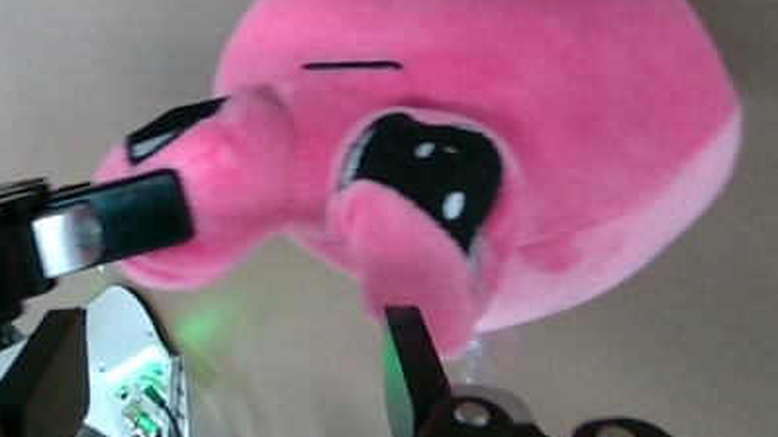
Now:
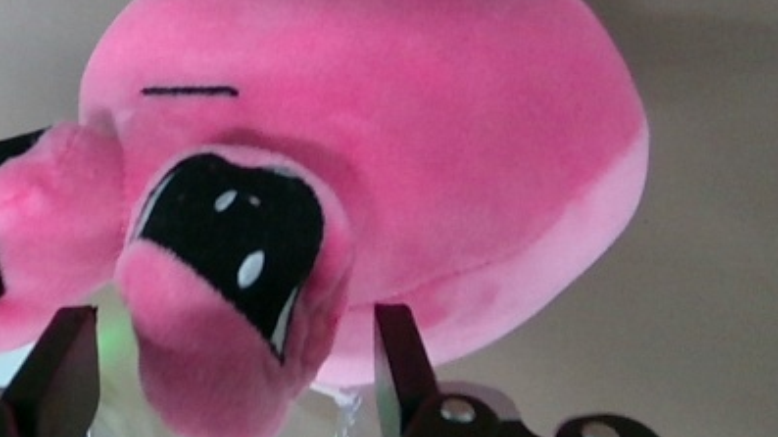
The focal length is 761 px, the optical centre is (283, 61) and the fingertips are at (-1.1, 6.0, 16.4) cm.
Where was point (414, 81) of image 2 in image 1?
[557, 57]
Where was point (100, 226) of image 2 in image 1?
[277, 181]
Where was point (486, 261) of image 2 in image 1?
[618, 212]
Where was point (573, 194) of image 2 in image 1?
[687, 157]
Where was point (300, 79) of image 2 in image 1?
[459, 54]
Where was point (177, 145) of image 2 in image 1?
[349, 111]
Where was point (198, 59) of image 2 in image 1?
[361, 38]
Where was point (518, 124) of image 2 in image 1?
[643, 96]
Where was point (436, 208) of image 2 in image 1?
[579, 165]
